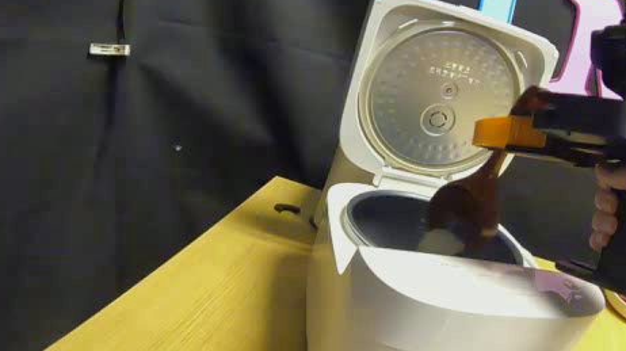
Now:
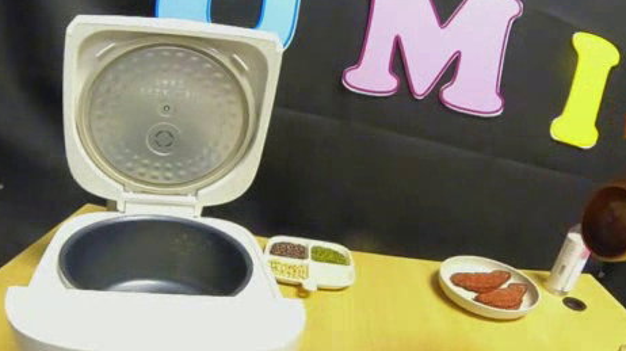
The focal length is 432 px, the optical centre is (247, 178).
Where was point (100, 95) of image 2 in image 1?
[390, 68]
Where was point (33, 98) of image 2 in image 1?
[231, 63]
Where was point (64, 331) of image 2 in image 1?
[432, 292]
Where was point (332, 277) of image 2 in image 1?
hidden
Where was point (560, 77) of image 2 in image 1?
out of view
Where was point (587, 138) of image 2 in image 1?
out of view
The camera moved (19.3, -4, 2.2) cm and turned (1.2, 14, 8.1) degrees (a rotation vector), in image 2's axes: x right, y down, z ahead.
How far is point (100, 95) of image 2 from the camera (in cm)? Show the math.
In image 1: (390, 68)
Lens distortion: too large to triangulate
Depth by eye ~ 46.6 cm
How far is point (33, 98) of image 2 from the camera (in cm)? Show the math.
In image 1: (231, 63)
Lens distortion: too large to triangulate
Depth by eye ~ 85.3 cm
